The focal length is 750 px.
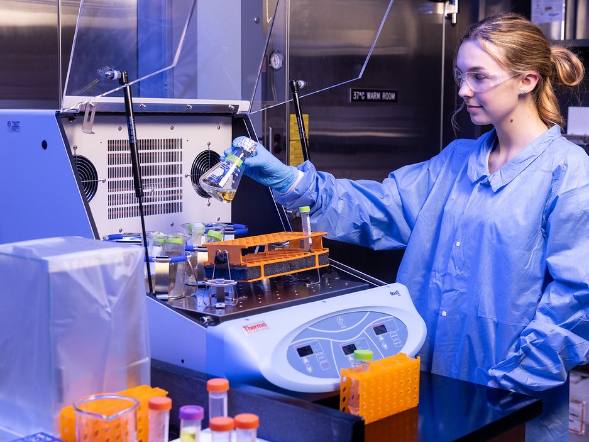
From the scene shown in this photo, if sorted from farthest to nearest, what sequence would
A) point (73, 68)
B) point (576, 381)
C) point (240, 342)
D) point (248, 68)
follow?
1. point (576, 381)
2. point (248, 68)
3. point (73, 68)
4. point (240, 342)

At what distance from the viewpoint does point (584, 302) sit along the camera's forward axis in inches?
69.8

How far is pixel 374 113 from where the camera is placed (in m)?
3.46

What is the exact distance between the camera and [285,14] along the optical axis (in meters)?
2.20

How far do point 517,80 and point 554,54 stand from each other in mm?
210

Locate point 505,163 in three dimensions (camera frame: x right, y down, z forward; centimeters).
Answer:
(55, -15, 198)

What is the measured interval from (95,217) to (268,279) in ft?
1.39

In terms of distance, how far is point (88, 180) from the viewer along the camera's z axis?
5.69 ft

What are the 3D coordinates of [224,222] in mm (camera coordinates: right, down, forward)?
(-189, 5, 2023)

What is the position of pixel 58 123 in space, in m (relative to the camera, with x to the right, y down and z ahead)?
(-0.51, -0.21, 1.62)

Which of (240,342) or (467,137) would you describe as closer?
(240,342)

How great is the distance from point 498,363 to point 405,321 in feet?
1.02

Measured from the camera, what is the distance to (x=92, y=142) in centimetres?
173

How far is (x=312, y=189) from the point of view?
197 cm

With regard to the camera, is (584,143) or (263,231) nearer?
(263,231)

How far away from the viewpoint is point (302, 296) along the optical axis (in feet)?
5.32

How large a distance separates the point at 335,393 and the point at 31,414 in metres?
0.54

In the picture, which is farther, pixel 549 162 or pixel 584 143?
pixel 584 143

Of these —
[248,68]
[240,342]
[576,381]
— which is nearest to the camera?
[240,342]

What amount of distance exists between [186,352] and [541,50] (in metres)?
1.22

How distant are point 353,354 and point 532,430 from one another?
2.24 ft

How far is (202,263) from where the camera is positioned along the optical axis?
174 cm

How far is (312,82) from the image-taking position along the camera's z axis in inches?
90.3
